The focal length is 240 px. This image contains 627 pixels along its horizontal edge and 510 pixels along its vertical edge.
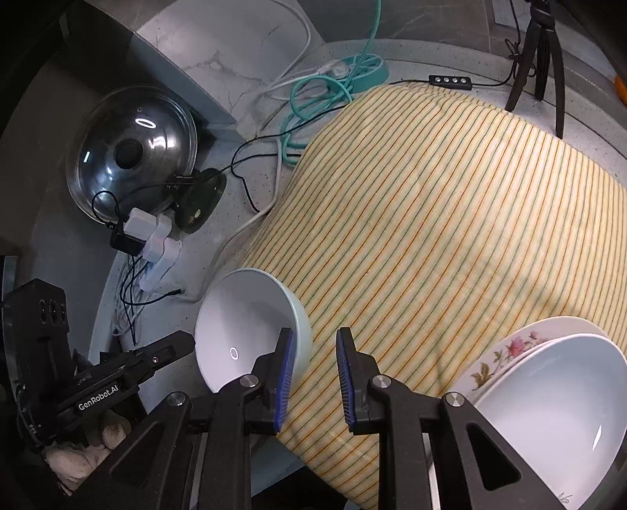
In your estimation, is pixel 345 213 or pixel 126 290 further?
pixel 126 290

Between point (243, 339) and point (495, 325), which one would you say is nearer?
point (495, 325)

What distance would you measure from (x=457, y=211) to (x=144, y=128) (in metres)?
0.56

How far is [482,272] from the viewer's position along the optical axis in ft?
0.51

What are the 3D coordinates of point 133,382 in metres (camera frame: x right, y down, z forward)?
(-0.119, 0.072, 0.112)

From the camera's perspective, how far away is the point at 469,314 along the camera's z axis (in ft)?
0.51

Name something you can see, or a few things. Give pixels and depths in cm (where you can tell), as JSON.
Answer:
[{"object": "pot lid", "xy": [133, 153], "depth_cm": 31.0}, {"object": "large white bowl", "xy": [549, 400]}, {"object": "flowered plate", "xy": [506, 353], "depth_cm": 11.4}]

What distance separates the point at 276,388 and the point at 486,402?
0.424ft

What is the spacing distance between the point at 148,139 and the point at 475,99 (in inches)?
23.10

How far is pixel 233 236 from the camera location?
0.993ft

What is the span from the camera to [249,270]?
0.18m

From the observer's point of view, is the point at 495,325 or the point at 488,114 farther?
the point at 488,114

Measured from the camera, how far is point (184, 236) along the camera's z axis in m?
0.40

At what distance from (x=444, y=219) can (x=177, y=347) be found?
241mm

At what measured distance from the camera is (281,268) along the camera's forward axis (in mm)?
242

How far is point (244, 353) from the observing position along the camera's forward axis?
19.9 centimetres

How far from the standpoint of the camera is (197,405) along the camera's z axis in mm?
67

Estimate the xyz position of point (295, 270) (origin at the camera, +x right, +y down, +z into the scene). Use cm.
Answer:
(-1.9, -0.1, 23.4)
